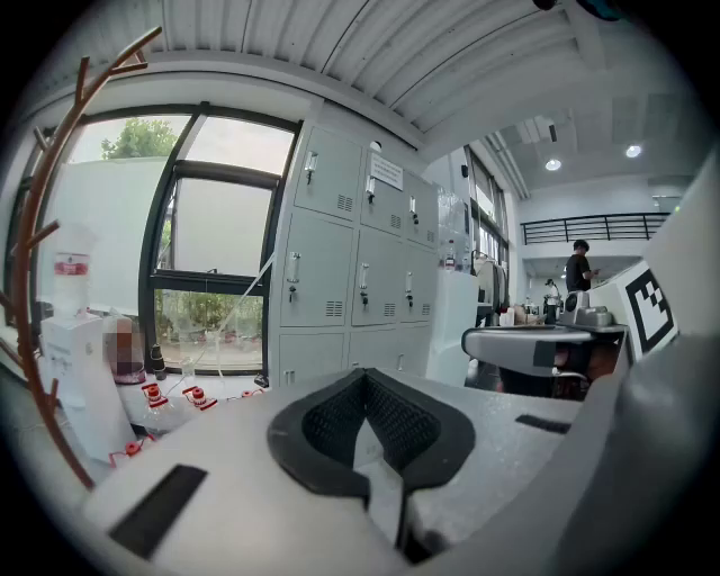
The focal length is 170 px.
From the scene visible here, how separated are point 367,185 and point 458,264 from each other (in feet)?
2.80

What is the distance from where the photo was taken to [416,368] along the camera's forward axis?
0.96 m

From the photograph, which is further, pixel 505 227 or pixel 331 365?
pixel 505 227

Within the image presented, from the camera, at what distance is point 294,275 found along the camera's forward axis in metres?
0.59

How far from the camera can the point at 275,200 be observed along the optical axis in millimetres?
1126

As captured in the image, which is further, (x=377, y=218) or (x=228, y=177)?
(x=228, y=177)

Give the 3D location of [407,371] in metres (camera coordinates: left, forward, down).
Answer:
(-0.275, 0.919, 0.500)

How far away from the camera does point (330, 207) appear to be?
645 mm

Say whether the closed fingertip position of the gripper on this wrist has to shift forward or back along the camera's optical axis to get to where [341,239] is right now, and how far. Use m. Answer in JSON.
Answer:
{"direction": "forward", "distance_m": 0.566}

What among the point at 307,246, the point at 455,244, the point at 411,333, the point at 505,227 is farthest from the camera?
the point at 505,227

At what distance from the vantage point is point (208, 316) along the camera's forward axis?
1060 millimetres

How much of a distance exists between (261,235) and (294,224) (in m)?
0.83

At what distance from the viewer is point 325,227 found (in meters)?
0.64

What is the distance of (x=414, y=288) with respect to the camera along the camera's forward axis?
0.91 metres

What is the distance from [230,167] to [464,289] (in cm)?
194.0

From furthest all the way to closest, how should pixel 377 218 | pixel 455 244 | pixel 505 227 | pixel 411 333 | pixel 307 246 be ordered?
pixel 505 227, pixel 455 244, pixel 411 333, pixel 377 218, pixel 307 246

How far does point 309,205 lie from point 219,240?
0.99 m

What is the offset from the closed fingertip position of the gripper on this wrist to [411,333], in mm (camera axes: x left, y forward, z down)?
(-272, 800, 208)

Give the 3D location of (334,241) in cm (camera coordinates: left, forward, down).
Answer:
(10.5, 66.1, -18.3)

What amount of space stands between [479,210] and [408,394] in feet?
13.12

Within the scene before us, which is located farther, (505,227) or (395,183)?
(505,227)

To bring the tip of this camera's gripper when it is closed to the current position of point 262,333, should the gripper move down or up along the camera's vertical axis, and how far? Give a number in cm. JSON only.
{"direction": "down", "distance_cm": 28.4}

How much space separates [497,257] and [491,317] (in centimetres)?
273.3

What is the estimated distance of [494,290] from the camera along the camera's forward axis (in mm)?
2004

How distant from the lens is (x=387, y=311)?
813mm

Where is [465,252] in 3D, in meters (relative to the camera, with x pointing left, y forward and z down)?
(-0.819, 1.203, -0.271)

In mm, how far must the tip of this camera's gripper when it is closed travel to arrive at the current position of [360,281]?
623
